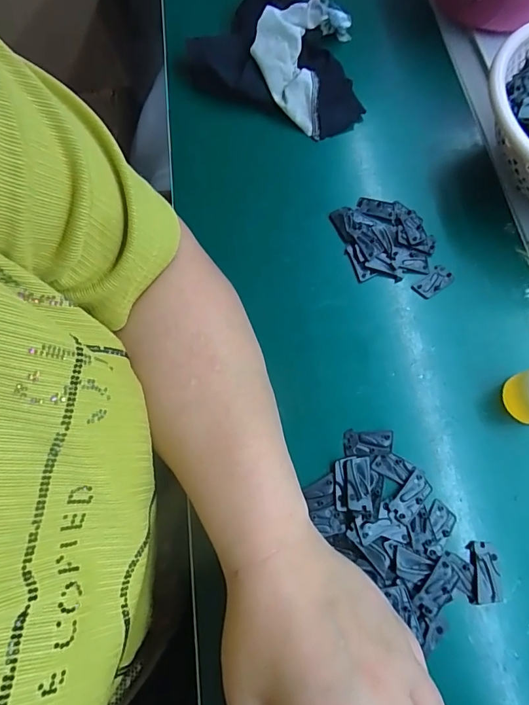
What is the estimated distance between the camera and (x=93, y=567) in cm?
20.6

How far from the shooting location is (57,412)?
0.599 ft

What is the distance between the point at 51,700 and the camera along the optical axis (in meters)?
0.18

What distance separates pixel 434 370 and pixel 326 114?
254 millimetres

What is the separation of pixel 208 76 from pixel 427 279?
282 millimetres

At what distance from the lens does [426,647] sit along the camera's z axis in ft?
0.89

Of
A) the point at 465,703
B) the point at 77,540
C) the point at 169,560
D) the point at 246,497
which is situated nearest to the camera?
the point at 77,540

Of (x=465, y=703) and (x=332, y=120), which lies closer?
(x=465, y=703)

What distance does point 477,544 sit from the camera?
288 millimetres

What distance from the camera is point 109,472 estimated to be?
206 millimetres

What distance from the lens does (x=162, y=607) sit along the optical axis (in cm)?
33.9

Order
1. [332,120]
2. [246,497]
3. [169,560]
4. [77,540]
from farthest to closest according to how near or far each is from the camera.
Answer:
[332,120] > [169,560] > [246,497] > [77,540]

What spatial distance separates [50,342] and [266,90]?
0.33 meters

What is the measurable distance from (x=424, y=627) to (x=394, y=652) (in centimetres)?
6.8

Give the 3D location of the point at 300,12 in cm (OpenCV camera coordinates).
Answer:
(3.3, -31.8, 36.4)

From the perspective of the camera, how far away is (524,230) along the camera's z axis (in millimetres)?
351

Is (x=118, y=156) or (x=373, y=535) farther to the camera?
(x=373, y=535)

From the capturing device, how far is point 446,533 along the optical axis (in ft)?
0.95

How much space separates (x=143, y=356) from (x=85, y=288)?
5.2 cm

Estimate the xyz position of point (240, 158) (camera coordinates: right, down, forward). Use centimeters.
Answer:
(-2.3, -18.7, 38.7)

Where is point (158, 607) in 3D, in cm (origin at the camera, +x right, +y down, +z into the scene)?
(-7.8, 18.6, 33.8)

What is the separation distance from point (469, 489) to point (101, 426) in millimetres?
247

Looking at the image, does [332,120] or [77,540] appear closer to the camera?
[77,540]
